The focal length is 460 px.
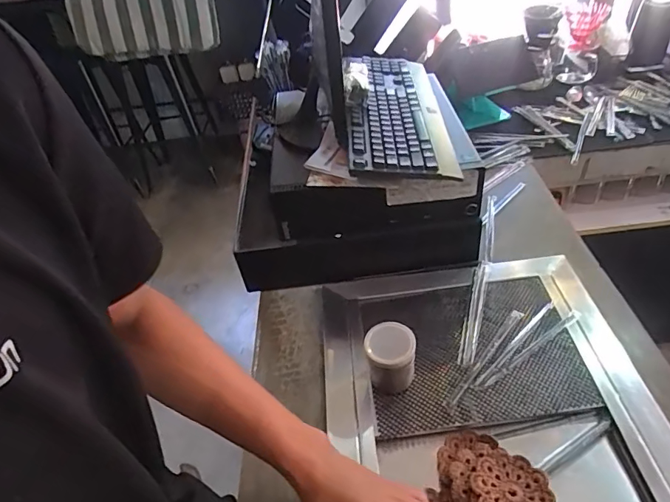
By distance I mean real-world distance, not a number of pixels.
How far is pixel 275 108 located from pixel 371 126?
0.357 metres

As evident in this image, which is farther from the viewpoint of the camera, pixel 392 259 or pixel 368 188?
pixel 392 259

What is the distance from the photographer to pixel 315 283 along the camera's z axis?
33.25 inches

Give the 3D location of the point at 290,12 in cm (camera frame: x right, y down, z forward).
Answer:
(-12.8, -70.4, 137.3)

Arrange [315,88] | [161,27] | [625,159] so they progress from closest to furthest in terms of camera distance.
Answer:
[315,88] → [625,159] → [161,27]

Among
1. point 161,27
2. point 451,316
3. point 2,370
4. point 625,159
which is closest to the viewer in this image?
point 2,370

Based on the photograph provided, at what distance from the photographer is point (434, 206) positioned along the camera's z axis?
0.746m

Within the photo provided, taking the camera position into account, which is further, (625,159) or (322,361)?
(625,159)

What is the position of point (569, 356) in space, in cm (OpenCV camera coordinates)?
(34.3, 15.5, 65.8)

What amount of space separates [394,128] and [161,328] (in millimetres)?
503

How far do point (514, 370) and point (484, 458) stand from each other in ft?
0.469

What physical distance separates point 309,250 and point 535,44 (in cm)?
93.3

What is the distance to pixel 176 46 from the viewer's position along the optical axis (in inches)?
99.88

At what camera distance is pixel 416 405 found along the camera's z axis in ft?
2.075

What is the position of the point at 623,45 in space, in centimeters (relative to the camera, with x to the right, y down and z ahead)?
(80.3, -57.1, 124.6)

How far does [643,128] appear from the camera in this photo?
3.549 feet

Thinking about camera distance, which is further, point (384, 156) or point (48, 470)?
point (384, 156)

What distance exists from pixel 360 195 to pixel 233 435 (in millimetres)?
400

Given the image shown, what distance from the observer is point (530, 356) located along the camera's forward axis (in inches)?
26.15

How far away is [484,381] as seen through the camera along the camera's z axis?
0.638 metres

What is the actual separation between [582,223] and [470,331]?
2.835ft

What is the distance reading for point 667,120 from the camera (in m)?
1.103

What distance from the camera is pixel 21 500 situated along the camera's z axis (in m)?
0.190
